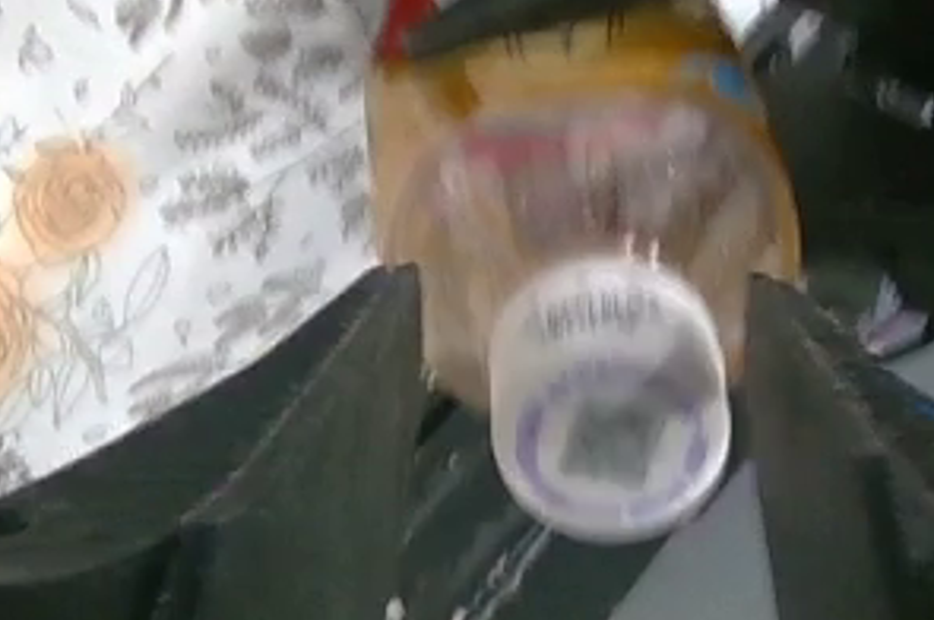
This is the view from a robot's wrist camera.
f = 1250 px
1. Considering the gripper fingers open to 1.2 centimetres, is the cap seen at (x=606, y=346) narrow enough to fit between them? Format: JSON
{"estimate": false}
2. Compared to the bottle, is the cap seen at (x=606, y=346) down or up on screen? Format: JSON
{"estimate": "down"}
